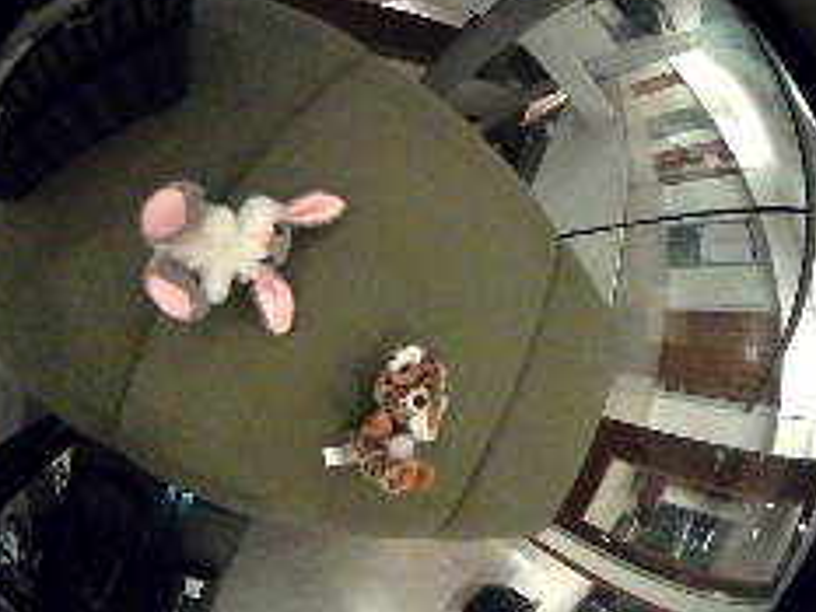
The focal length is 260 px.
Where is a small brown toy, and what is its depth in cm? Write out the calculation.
Position in the image: (411, 389)
Edge pixels: (371, 477), (445, 371)
Size in pixels = √((445 - 371)² + (477 - 371)²) = 129 px
Real size ≈ 14.9 cm
Depth = focal length · real size / size in pixels = 260 · 14.9 / 129 = 30.0 cm
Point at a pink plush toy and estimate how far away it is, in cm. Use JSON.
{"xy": [208, 243], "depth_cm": 20.1}
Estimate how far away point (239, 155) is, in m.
0.259
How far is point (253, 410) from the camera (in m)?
0.286
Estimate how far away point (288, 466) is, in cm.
30.5
